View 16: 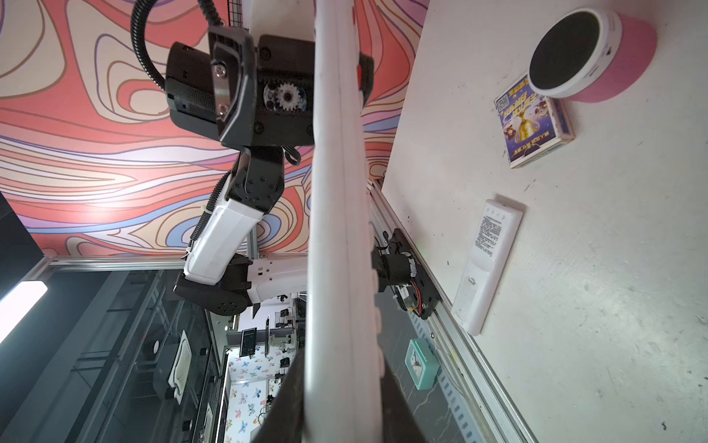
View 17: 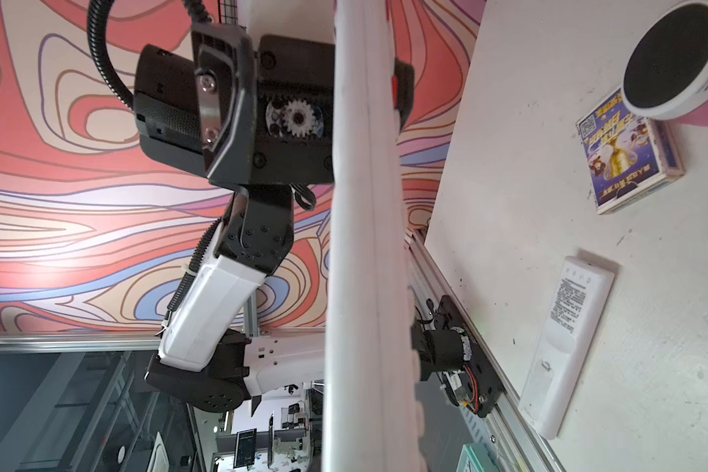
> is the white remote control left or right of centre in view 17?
Right.
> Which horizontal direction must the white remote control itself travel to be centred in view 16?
Left.
